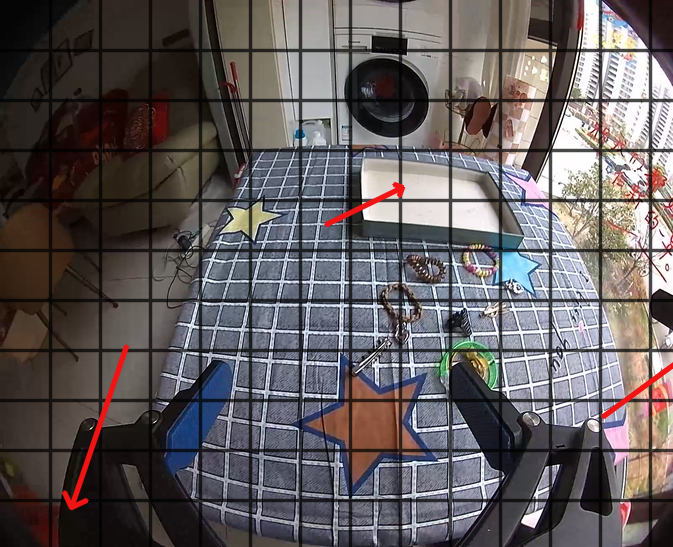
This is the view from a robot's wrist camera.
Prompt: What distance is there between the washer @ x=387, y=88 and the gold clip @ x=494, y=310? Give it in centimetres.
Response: about 132.5 cm

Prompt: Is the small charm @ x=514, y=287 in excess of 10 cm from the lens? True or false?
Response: true

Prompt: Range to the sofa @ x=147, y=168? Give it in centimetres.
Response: about 82.3 cm

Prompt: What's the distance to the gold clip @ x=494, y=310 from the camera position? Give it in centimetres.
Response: about 31.9 cm

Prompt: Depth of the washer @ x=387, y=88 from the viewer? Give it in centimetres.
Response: about 107.0 cm

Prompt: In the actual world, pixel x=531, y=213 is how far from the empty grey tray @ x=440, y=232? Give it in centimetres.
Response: about 28.6 cm

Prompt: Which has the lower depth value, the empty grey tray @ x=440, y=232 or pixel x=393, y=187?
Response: the empty grey tray @ x=440, y=232

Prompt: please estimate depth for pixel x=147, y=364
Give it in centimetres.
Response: about 83.0 cm

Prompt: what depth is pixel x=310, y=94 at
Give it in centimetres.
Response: about 120.4 cm

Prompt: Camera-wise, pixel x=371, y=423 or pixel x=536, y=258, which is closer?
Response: pixel x=371, y=423

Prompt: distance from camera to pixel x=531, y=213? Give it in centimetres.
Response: about 44.1 cm

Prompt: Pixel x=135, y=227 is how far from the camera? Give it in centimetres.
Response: about 106.5 cm

